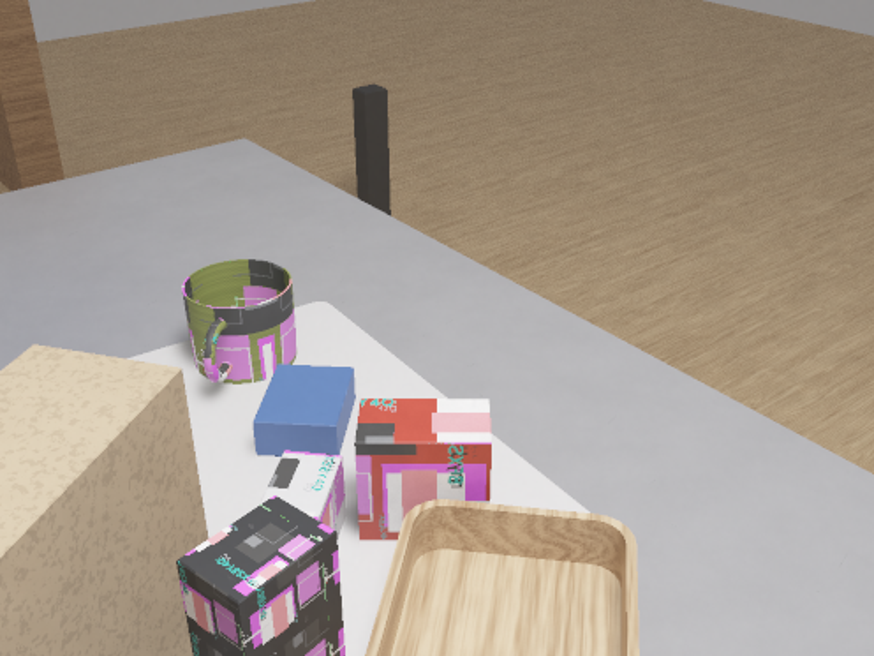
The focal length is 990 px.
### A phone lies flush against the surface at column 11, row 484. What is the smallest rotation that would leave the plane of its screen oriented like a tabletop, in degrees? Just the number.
0

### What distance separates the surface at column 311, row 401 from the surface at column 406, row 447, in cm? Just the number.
15.2

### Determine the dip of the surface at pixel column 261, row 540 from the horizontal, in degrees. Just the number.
0

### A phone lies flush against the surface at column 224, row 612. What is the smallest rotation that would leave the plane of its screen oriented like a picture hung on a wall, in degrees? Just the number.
0

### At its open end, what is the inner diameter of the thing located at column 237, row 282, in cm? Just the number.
8.8

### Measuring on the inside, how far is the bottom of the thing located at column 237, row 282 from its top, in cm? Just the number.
7.1

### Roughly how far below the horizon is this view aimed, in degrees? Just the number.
30

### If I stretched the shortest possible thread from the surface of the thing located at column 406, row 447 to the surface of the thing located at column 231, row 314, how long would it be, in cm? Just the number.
16.5

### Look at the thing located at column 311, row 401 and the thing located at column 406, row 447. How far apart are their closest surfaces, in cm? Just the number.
4.5

